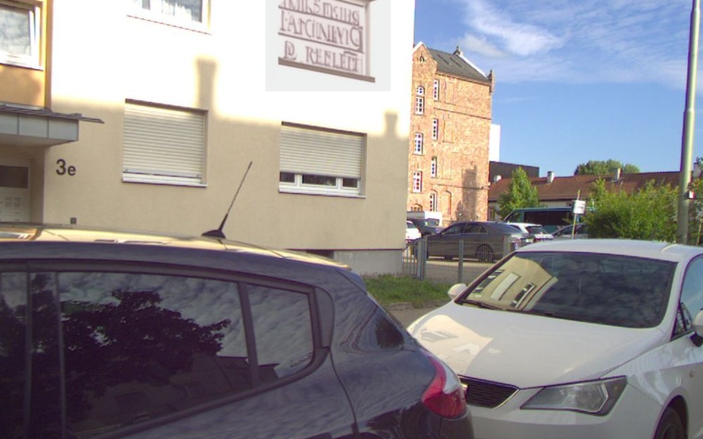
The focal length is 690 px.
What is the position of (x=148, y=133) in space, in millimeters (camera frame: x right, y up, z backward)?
(-3608, 1475, -11868)

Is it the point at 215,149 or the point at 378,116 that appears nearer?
the point at 215,149

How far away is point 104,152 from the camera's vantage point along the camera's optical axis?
11.2 meters

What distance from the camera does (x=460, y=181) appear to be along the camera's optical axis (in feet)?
252

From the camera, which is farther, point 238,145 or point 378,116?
point 378,116

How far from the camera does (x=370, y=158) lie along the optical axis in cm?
1570

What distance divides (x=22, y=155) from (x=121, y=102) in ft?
6.17

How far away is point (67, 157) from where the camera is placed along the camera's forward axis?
1070 centimetres

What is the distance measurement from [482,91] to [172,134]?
7055 centimetres

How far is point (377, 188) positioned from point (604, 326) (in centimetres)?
1167

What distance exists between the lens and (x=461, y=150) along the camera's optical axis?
252ft

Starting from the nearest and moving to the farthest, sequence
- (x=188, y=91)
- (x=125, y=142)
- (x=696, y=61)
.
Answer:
1. (x=125, y=142)
2. (x=188, y=91)
3. (x=696, y=61)

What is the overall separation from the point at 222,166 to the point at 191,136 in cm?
82

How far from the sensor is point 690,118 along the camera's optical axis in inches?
838

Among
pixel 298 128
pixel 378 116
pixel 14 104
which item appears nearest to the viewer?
pixel 14 104

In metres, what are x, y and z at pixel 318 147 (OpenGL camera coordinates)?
(-0.73, 1.47, -14.79)

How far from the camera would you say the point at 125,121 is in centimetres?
1144

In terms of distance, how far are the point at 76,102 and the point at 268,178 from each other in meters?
4.17

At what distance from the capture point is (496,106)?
81.3m

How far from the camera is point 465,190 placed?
77346mm

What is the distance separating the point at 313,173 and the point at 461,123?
63.5 meters

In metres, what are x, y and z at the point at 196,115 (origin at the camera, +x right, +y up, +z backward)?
(-2.90, 1.88, -12.58)

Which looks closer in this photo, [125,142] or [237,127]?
[125,142]
